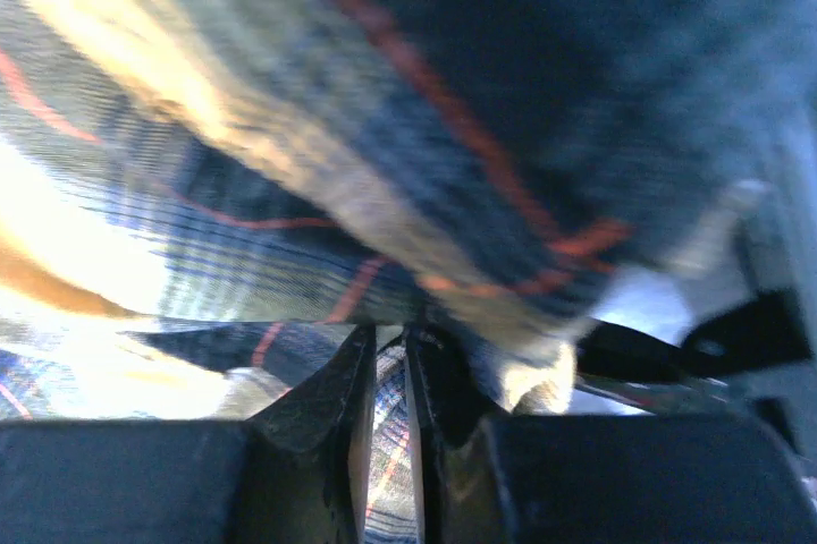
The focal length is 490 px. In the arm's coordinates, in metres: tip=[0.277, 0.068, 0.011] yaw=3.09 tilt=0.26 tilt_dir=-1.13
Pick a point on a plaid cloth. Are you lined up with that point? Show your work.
Plaid cloth: pixel (233, 172)
Where the gripper would land: (389, 337)
Gap right in the image ≈ -0.033 m
Gap up in the image ≈ 0.057 m
Image right, in the arm's axes = (cos(yaw), sin(yaw)) = (cos(3.09), sin(3.09)) = (-0.999, 0.052)
Image up, in the arm's axes = (-sin(yaw), cos(yaw)) = (-0.052, -0.999)
Move = gap right × image right + gap up × image up = -0.033 × (-0.999, 0.052) + 0.057 × (-0.052, -0.999) = (0.030, -0.059) m
Goal = tip + move = (0.277, 0.068) + (0.030, -0.059) = (0.307, 0.009) m
Length of the move = √(0.030² + (-0.059)²) = 0.066 m
Lined up (within 0.02 m)? 0.066 ≥ 0.02, so no
